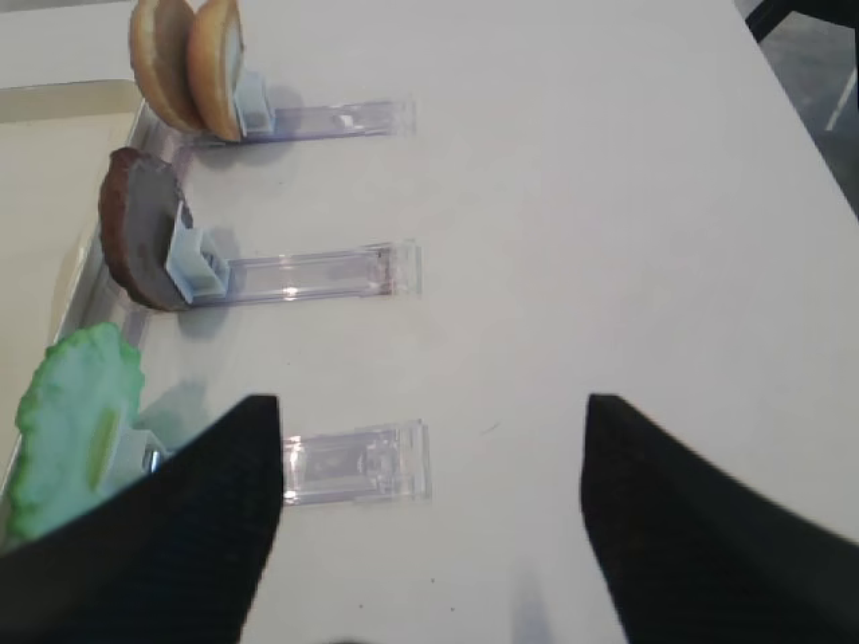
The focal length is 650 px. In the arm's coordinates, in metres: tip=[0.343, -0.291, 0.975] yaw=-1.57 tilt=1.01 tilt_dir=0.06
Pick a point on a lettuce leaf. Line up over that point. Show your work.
Lettuce leaf: at (74, 417)
Where the gripper would land: (468, 633)
Gap right in the picture ≈ -0.159 m
Gap up in the picture ≈ 0.071 m
Picture right, in the arm's axes = (cos(yaw), sin(yaw)) = (cos(-1.57), sin(-1.57)) = (0.001, -1.000)
Picture up, in the arm's axes = (-sin(yaw), cos(yaw)) = (1.000, 0.001)
Move = gap right × picture right + gap up × picture up = -0.159 × (0.001, -1.000) + 0.071 × (1.000, 0.001) = (0.071, 0.159) m
Goal = tip + move = (0.343, -0.291) + (0.071, 0.159) = (0.414, -0.132) m
Distance to move = √(0.071² + 0.159²) = 0.174 m
Lined up already (within 0.02 m)? 0.174 ≥ 0.02, so no
